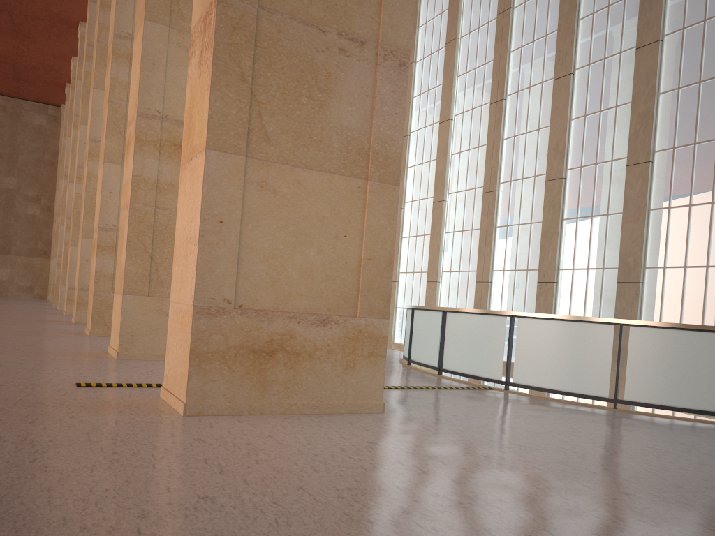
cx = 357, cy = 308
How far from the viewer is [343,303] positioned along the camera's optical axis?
9192 millimetres

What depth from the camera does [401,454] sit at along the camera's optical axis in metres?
6.89

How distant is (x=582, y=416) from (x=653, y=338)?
2.31 meters

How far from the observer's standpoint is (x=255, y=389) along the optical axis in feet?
28.1

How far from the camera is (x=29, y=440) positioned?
20.4 feet

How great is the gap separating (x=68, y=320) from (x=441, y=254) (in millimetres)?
16527

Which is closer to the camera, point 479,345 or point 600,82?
point 479,345

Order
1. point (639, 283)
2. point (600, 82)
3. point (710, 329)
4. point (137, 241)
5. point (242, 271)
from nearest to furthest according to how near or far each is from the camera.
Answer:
point (242, 271)
point (710, 329)
point (137, 241)
point (639, 283)
point (600, 82)

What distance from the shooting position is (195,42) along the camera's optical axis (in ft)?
29.8

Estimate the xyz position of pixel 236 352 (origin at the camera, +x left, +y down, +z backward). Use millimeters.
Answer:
(1651, 604, -8420)

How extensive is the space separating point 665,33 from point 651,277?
705cm

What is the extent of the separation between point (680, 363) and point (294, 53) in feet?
28.8

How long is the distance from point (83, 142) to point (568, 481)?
3149 centimetres

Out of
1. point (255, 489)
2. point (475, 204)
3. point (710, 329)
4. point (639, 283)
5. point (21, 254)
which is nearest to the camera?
point (255, 489)

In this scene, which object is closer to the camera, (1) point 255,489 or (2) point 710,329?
(1) point 255,489

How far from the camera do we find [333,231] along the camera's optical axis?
29.8ft

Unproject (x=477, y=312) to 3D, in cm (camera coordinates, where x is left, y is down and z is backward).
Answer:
(-281, 9, -1450)

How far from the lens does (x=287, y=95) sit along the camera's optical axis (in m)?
8.65

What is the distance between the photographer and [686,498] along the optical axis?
601 cm

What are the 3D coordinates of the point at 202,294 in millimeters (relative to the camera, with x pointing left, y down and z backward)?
(2045, -180, -8168)

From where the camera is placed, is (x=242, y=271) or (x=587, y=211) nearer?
(x=242, y=271)

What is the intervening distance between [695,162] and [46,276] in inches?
2110

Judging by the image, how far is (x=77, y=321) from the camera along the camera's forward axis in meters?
25.5
